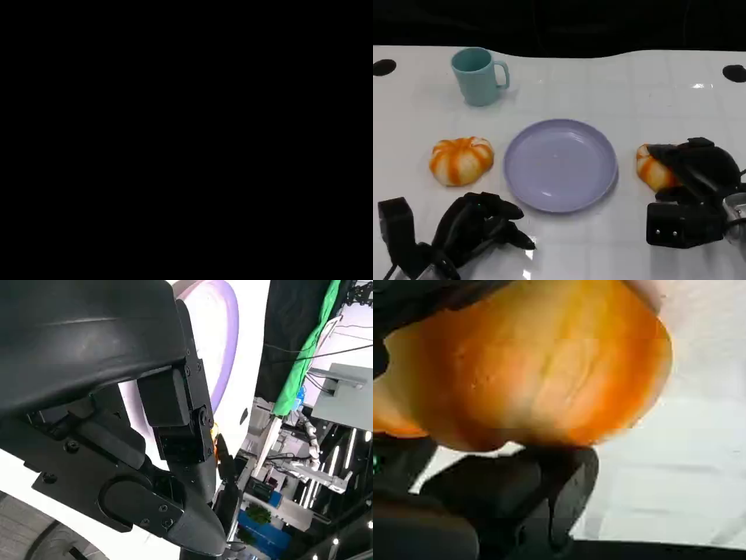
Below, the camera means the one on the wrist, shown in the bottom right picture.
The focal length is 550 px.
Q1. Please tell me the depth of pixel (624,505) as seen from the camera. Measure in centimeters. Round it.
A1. around 35 cm

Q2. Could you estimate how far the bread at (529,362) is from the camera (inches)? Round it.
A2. around 5 in

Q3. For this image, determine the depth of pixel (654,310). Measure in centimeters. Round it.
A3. around 17 cm

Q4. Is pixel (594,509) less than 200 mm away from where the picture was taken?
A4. no

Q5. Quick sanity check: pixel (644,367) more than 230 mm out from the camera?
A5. no

